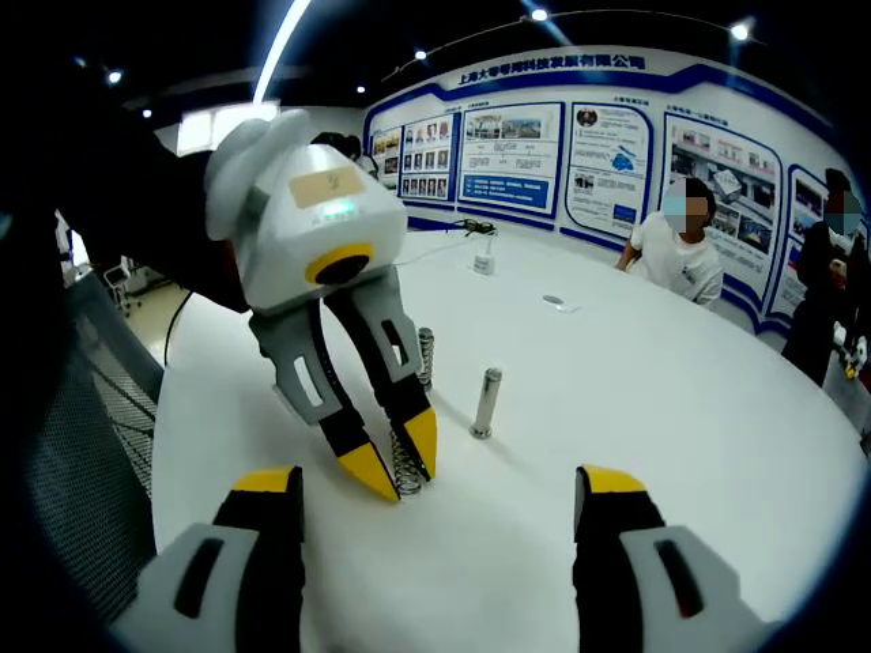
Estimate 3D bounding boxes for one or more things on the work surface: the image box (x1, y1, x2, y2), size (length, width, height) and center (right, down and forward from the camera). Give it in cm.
1. metal pin: [470, 367, 502, 439]; [1.5, 0.9, 5.7]; [3.6, 5.7, 19.5] cm

